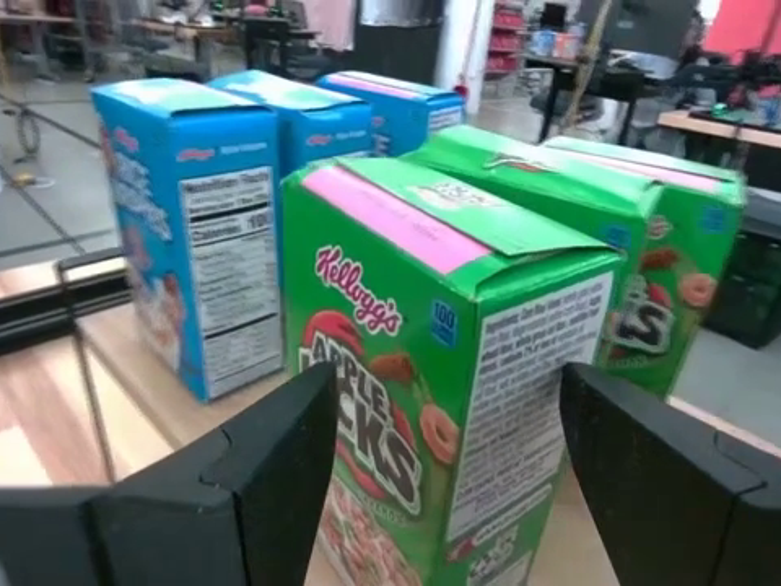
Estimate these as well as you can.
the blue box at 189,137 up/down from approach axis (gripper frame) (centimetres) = up by 4
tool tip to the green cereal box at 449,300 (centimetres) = 2
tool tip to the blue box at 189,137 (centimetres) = 14
